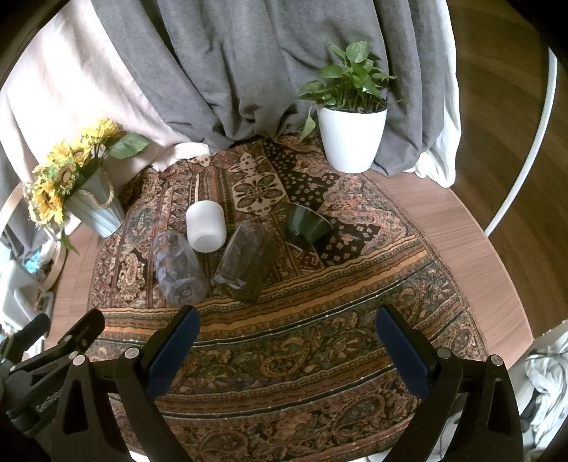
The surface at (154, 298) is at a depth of 12.3 in.
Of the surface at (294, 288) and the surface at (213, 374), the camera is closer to the surface at (213, 374).
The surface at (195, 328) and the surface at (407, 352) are 3.9 in apart.
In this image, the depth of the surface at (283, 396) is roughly 8.5 in.
